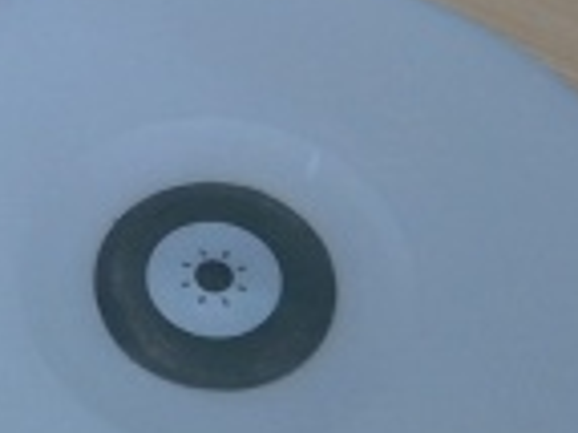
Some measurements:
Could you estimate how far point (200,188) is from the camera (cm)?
around 7.1 cm
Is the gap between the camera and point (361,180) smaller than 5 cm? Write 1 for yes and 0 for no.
0
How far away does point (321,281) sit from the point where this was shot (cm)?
around 6.8 cm
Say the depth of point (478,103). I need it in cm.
around 8.2 cm
